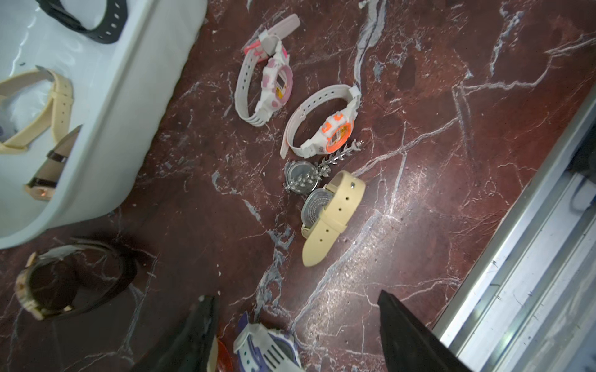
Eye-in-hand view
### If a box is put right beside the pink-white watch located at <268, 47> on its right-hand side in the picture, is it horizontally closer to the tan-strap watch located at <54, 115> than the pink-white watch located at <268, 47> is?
No.

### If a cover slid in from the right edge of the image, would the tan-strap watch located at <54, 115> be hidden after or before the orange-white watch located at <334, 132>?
After.

